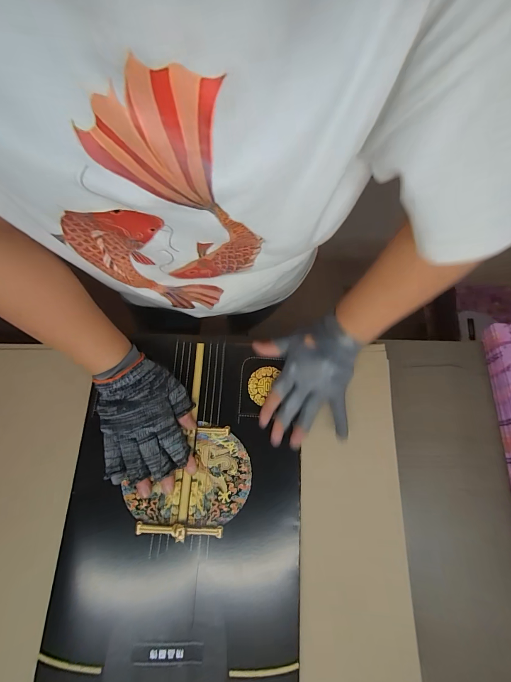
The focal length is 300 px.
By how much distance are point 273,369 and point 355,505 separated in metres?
0.197

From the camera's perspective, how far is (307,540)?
368 millimetres

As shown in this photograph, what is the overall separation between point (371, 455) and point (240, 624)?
0.795 ft

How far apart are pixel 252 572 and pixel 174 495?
0.421 ft

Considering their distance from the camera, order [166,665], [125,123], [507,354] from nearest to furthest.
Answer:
[125,123] → [166,665] → [507,354]

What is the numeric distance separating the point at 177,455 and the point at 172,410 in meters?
0.054

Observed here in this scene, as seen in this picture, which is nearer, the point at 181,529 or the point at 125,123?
the point at 125,123

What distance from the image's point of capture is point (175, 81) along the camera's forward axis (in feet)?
0.487

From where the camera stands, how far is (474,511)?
0.417 metres

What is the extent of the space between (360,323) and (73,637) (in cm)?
47.6

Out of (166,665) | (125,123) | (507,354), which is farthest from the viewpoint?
(507,354)

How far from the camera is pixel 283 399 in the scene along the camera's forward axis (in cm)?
40.1

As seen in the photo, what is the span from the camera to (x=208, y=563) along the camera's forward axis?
1.178ft

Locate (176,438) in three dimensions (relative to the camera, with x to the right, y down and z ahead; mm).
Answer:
(-95, 118, 370)

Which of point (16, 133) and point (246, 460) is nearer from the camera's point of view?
point (16, 133)

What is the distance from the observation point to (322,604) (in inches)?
13.81

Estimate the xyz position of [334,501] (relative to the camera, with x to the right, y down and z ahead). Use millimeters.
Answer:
(99, 201, 380)

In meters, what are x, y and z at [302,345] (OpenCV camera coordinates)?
(0.062, 0.005, 0.397)

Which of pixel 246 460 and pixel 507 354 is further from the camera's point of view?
pixel 507 354

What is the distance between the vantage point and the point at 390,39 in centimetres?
13.1

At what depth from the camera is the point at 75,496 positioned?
0.383 meters

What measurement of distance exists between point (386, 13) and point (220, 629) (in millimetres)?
514

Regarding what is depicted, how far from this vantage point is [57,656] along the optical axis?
0.339m
